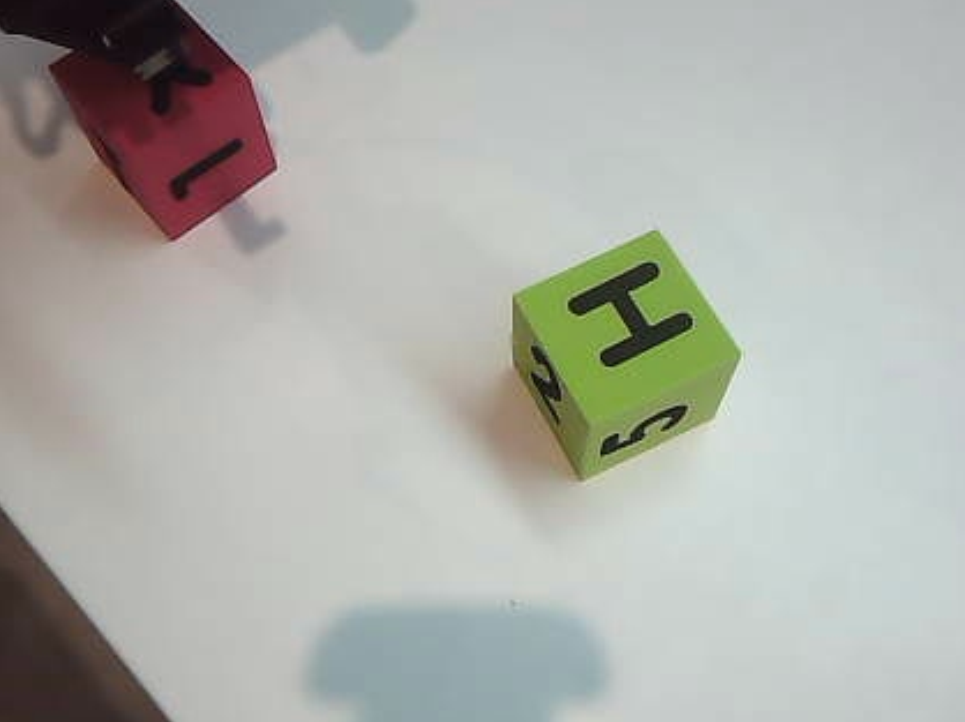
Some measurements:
Input: Width across the green block at pixel x=626, y=354, please. A rough figure will do.
Output: 62 mm.
Input: hey which is further back, the green block at pixel x=626, y=354 or the red block at pixel x=185, y=160
Output: The red block.
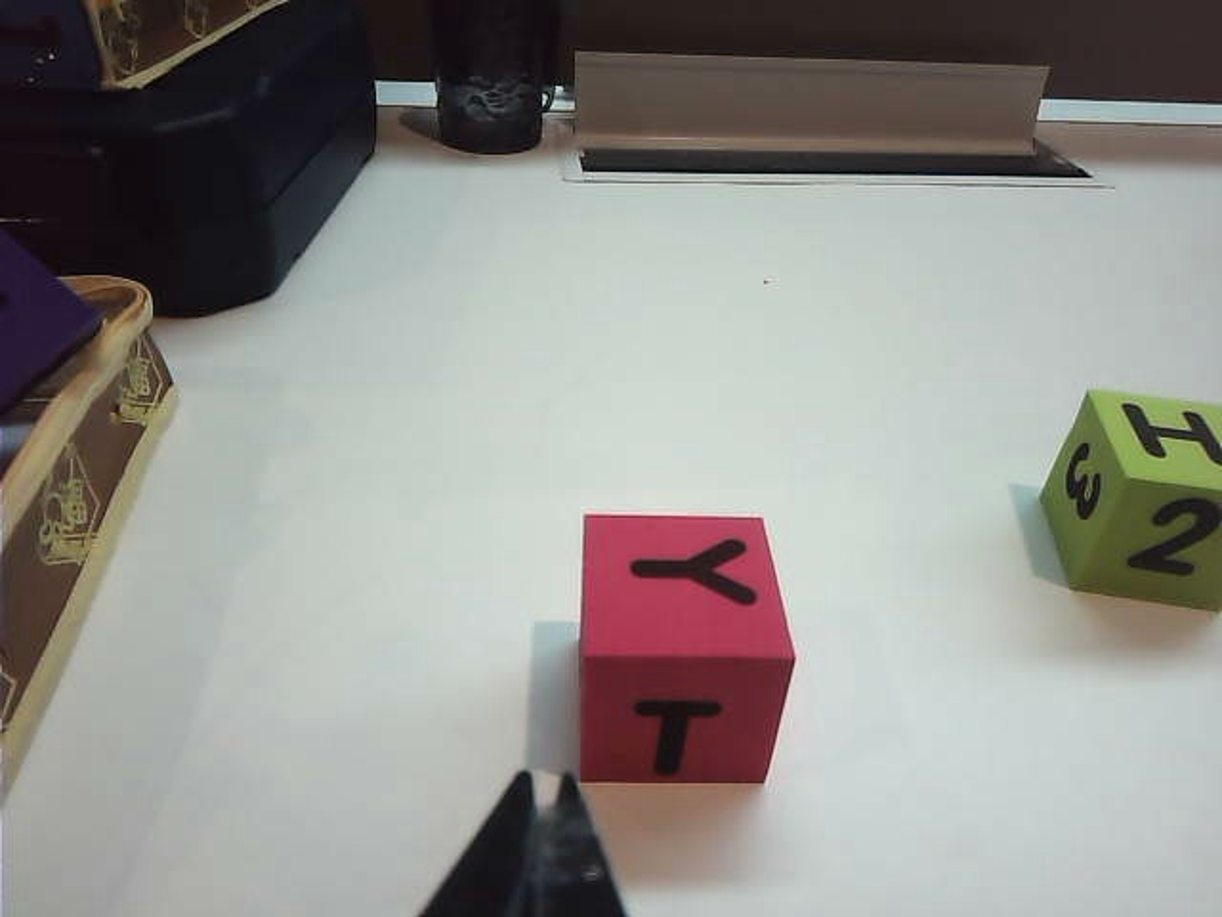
Input: Width across the red block at pixel x=684, y=631, please. A rough figure will do.
Output: 50 mm.
Input: hey which is further back, the red block at pixel x=684, y=631 or the green block at pixel x=1131, y=497
Output: The green block.
